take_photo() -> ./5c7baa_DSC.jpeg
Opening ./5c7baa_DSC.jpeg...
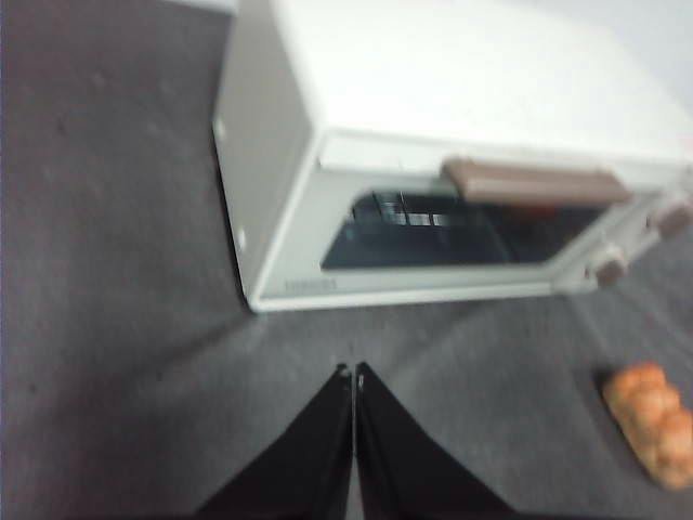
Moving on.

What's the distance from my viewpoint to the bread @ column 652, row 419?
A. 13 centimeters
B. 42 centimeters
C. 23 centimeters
B
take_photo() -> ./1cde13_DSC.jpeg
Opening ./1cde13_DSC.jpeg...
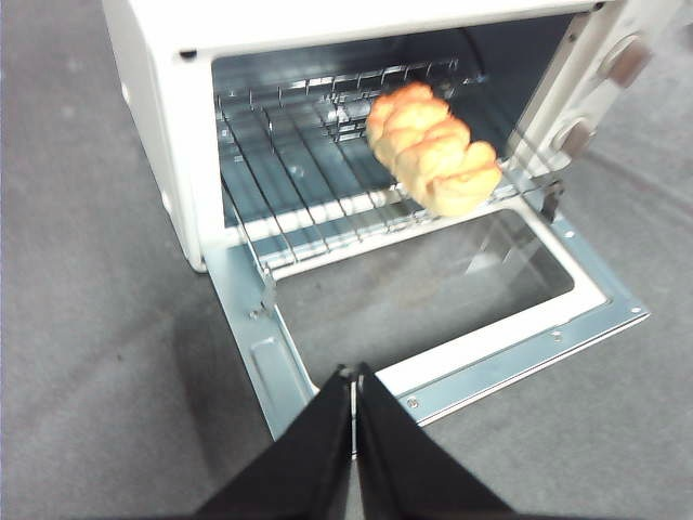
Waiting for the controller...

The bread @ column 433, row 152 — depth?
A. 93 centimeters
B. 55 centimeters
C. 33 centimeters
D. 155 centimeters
C
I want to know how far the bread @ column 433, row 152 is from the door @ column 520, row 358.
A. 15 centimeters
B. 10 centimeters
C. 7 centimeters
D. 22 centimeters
A
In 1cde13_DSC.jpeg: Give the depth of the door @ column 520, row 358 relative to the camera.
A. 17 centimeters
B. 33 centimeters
B
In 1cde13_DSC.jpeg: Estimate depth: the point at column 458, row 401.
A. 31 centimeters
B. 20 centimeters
A
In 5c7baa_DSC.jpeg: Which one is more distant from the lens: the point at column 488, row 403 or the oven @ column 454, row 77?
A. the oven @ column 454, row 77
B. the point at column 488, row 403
B
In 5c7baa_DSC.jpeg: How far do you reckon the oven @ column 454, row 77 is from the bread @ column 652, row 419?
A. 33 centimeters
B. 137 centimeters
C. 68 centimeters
A
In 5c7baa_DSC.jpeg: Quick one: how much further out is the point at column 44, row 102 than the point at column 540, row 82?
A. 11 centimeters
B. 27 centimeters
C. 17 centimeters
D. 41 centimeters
A
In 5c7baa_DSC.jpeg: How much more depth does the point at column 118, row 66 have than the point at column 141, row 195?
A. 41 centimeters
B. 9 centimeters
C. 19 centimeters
B
